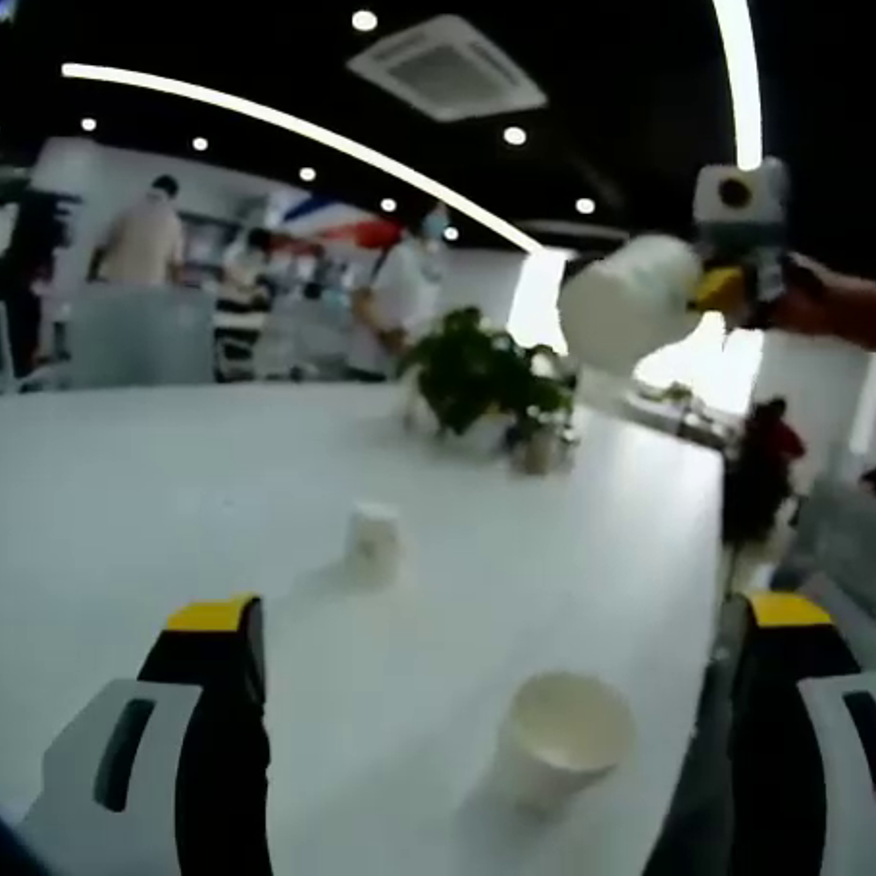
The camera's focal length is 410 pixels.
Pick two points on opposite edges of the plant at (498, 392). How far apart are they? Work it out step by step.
Physical size ≈ 32.0 cm
Edges: (449, 315), (526, 435)
Apparent size = sqrt((526 - 449)^2 + (435 - 315)^2) = 143 px
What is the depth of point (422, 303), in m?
1.623
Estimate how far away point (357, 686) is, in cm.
26.5
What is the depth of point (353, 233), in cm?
505.4
